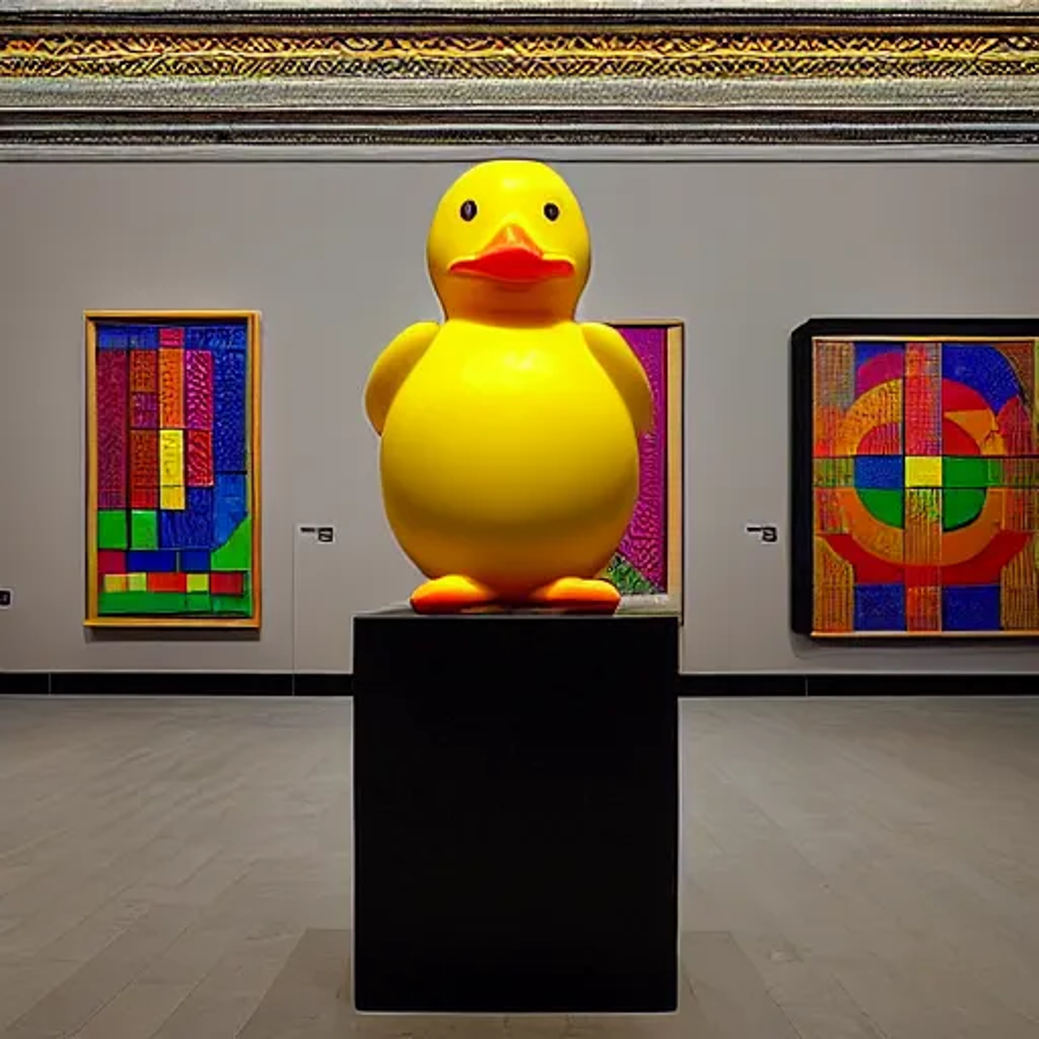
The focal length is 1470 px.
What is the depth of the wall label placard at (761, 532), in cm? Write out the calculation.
Opposite edges: (745, 533), (778, 534)
Actual span: about 22.2 cm
Apparent span = sqrt((778 - 745)^2 + (534 - 533)^2) = 33 px
Depth = focal length * actual span / apparent span = 1470 * 22.2 / 33 = 988.9 cm
